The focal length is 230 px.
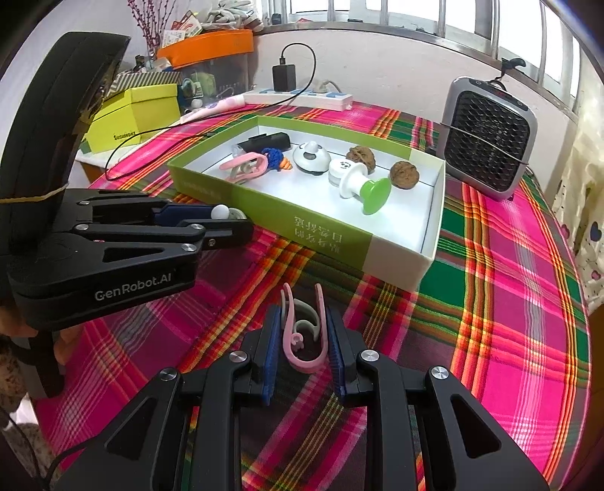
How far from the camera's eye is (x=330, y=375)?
0.108 m

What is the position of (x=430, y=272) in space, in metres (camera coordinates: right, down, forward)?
(0.092, 0.013, 0.146)

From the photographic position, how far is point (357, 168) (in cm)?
17.6

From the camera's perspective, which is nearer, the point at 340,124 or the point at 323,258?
the point at 323,258

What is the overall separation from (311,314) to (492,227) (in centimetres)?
20.4

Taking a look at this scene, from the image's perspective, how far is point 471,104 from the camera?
15.6 centimetres

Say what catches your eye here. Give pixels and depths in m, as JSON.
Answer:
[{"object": "pink clip", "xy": [304, 332], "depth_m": 0.118}, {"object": "green box", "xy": [302, 223], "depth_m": 0.145}]

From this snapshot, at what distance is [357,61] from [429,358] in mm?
622

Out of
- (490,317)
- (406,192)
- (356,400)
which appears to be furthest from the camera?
(406,192)

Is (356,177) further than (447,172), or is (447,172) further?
(447,172)

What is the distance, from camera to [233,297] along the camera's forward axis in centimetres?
14.0

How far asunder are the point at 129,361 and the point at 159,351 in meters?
0.027

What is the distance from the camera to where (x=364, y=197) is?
171mm

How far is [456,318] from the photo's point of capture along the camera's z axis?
0.122m

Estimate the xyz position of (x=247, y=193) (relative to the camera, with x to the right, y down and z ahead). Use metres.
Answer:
(-0.036, -0.041, 0.153)

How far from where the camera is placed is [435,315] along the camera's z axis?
0.411 ft

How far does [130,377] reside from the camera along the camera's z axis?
10.0cm

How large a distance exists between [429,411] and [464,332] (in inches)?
3.45
